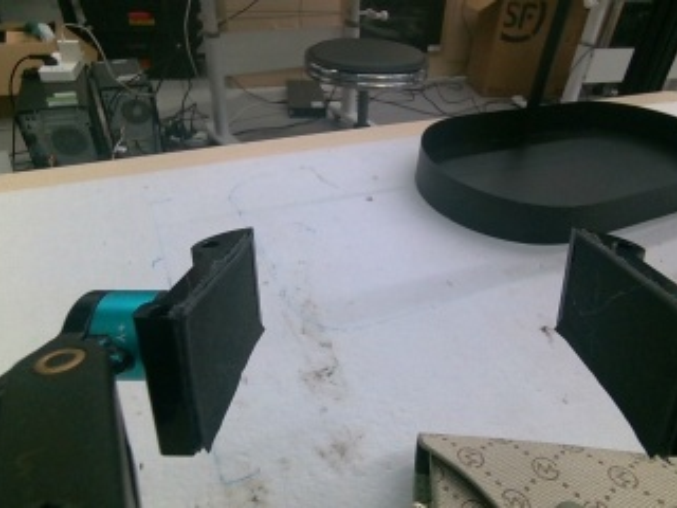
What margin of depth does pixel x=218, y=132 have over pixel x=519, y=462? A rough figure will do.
166 cm
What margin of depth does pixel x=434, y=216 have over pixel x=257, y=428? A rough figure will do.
13 cm
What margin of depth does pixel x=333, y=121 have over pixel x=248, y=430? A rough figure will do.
196 cm
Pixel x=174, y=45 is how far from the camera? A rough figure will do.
220 cm
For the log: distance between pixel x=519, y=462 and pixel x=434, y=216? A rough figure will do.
20 cm
